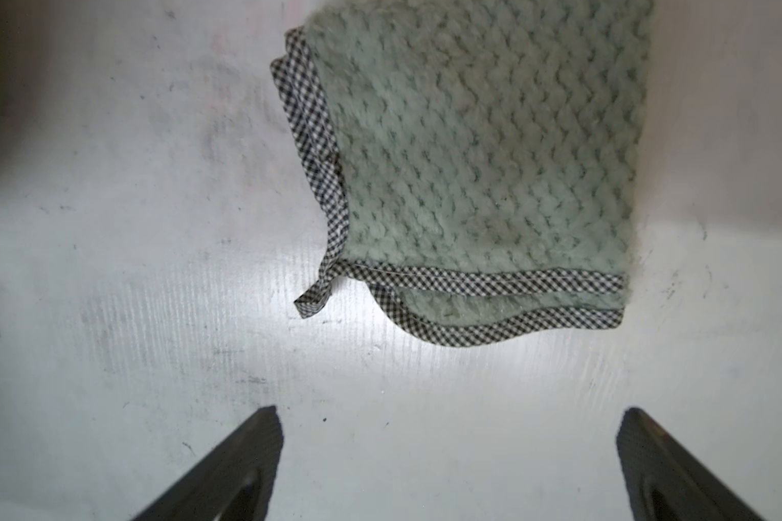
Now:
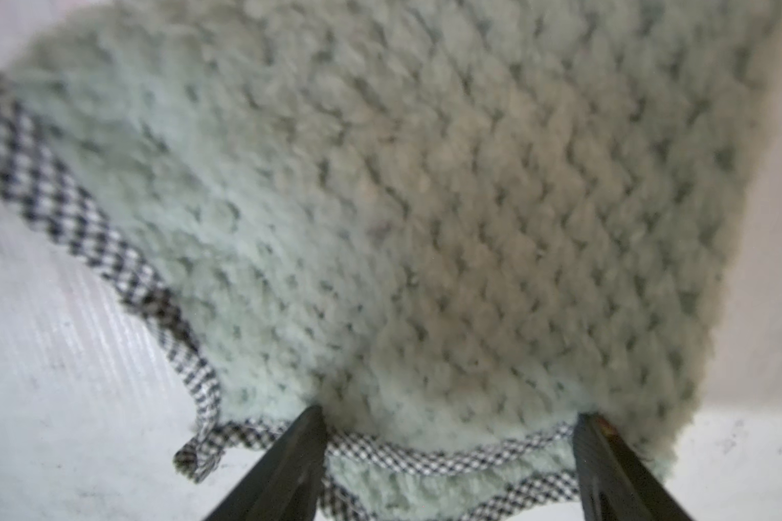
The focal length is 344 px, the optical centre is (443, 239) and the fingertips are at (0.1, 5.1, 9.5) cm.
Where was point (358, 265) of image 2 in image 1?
[446, 136]
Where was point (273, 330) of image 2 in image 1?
[389, 185]
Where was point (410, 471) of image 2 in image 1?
[460, 293]
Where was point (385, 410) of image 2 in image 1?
[446, 246]
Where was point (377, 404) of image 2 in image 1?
[439, 246]
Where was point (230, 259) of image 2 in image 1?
[371, 141]
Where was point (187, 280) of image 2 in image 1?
[349, 149]
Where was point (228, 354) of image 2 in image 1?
[361, 200]
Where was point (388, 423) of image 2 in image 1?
[447, 254]
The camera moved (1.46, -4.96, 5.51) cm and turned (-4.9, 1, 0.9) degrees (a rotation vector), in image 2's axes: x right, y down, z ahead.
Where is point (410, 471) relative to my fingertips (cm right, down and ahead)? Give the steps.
In image 1: (460, 293)
Lens distortion: small
With the camera's turn undone = (460, 293) rotated by (4.9, -1, -0.9) degrees = (454, 263)
Parallax in y = 263 - 471 = -208 px
Pixels from centre = 263 - 239 = 24 px
Depth = (focal length * move down - pixels from centre * move ahead) / parallax = (344 * (-4.96) - 24 * 5.51) / (-208) = (-1706.24 - 132.24) / (-208) = -1838.48 / (-208) = 8.8 cm
Right of the camera: about -0.9 cm
Down from the camera: about 5.6 cm
Offset = (right, down, depth) - fingertips = (-0.9, 5.6, 8.8) - (0.1, 5.1, 9.5) = (-1.0, 0.5, -0.7) cm
If I closed now, would that point be between the fingertips? yes
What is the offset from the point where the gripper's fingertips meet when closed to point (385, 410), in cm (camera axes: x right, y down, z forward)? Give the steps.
In image 1: (446, 246)
Lens distortion: small
With the camera's turn undone = (446, 246) rotated by (4.9, -1, -0.9) degrees = (440, 217)
Parallax in y = 217 - 410 = -193 px
Pixels from centre = 217 - 239 = -22 px
Depth = (focal length * move down - pixels from centre * move ahead) / parallax = (344 * (-4.96) - (-22) * 5.51) / (-193) = (-1706.24 - (-121.22)) / (-193) = -1585.02 / (-193) = 8.2 cm
Right of the camera: about -1.4 cm
Down from the camera: about 3.8 cm
Offset = (right, down, depth) - fingertips = (-1.4, 3.8, 8.2) - (0.1, 5.1, 9.5) = (-1.5, -1.3, -1.3) cm
If I closed now, would that point be between the fingertips? maybe
